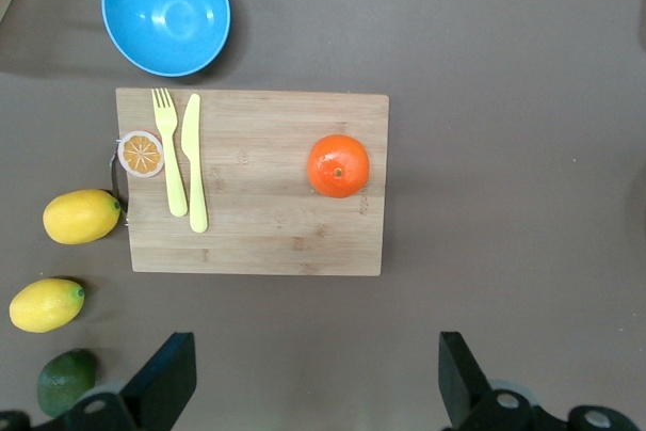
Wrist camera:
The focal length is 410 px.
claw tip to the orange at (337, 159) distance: 12.3 in
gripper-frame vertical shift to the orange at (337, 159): 2.5 in up
